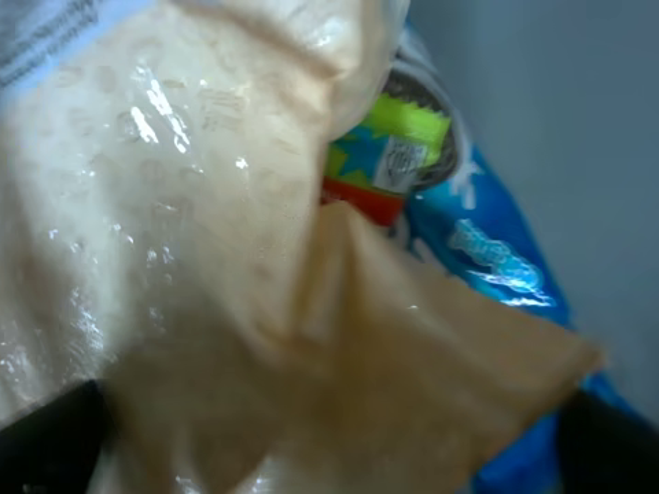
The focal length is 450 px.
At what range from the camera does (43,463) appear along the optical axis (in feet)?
0.238

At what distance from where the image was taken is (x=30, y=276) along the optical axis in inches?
3.73

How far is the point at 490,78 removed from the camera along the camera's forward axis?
14.8cm

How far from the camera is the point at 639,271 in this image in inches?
6.58

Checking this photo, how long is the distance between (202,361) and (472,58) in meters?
0.125

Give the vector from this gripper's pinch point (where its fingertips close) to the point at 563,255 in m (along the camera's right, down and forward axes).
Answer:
(0.088, -0.031, 0.068)

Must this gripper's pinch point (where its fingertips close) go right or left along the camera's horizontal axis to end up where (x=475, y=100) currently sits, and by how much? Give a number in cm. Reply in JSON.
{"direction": "right", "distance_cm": 5.1}

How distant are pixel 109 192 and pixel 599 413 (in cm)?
10.3

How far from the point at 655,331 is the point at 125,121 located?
19.6cm

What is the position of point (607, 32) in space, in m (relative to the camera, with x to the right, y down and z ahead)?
(0.093, -0.072, 0.149)

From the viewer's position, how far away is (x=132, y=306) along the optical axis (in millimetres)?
90

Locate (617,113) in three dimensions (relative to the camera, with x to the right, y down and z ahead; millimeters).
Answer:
(100, -46, 155)

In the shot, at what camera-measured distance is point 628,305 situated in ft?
0.556

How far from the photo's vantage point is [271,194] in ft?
0.321

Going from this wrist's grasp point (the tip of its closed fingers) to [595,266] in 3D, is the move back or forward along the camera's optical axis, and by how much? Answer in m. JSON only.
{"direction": "forward", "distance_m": 0.070}

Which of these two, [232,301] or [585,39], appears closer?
[232,301]

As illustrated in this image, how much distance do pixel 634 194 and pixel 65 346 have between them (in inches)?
7.24

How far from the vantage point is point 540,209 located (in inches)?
6.26

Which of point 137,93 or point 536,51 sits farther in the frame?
point 536,51

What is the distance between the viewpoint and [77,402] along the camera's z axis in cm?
8.2

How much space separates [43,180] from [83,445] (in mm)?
55

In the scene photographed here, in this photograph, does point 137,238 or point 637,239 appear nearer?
point 137,238

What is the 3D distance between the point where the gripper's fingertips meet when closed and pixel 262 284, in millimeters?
29

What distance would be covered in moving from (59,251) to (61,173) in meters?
0.017

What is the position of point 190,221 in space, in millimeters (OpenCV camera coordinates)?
(-29, -5, 93)
